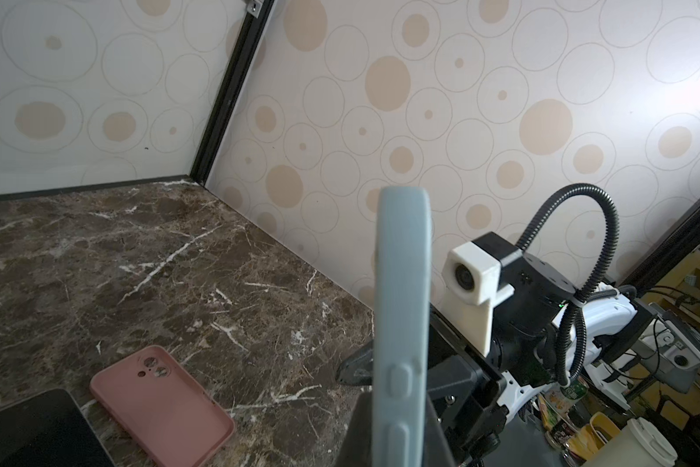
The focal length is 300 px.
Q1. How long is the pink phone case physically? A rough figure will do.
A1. 15 cm

